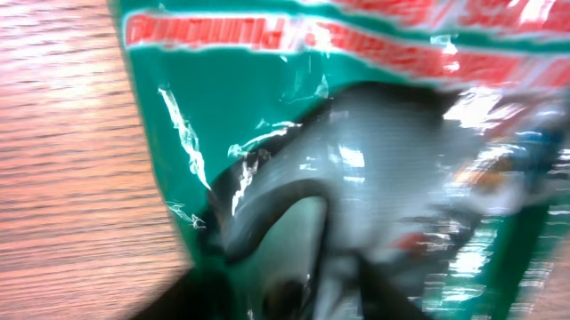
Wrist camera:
Depth of the point at [434, 166] from the viewer? [centimetres] No need to be exact. Format: JSON

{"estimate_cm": 9}

What is the depth value of the point at [391, 227]? [centimetres] No need to be exact. Format: JSON

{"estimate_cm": 10}

Estimate the distance from the camera to the point at [366, 180]. [centimetres] No need to be exact. Format: JSON

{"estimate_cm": 9}

Along the viewing direction, how far away is the point at [374, 260]? [centimetres] No need to be exact. Format: JSON

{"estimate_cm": 10}

Depth to the point at [265, 204], please. [centimetres] No need to be exact. Format: JSON

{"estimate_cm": 9}

Along the viewing direction, how far away is the point at [424, 97]? [centimetres] No need to be exact. Format: JSON

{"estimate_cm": 8}

How much distance separates the camera from the point at [84, 196]? [centimetres] No need to be exact. Format: JSON

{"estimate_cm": 8}

What's the as-the-crow-flies distance from the point at [391, 227] to the point at [366, 180]? [centimetres] No need to be exact. Format: JSON

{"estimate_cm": 2}

